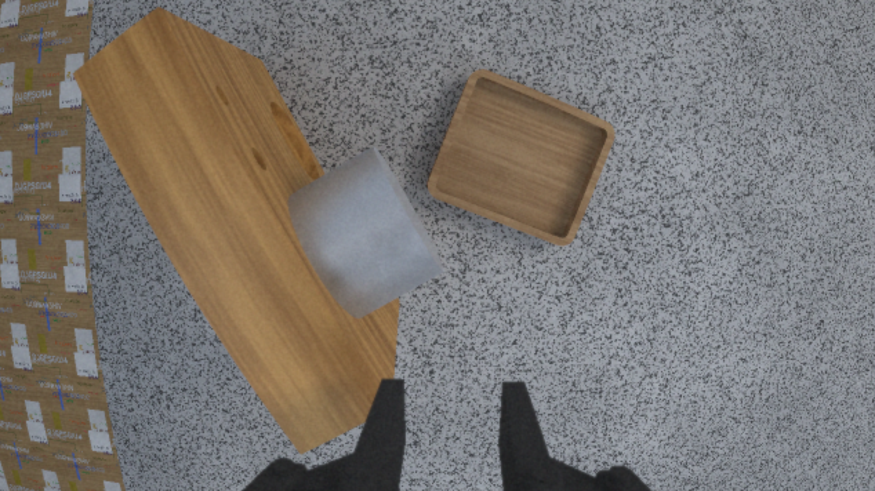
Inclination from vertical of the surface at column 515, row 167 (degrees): 90 deg
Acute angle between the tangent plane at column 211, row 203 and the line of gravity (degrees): 90 deg
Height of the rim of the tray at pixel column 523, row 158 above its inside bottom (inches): 0.3 inches
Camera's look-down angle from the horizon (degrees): 80 deg
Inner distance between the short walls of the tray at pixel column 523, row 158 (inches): 2.6 inches
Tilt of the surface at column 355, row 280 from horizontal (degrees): 22 deg
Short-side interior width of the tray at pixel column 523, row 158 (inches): 2.2 inches
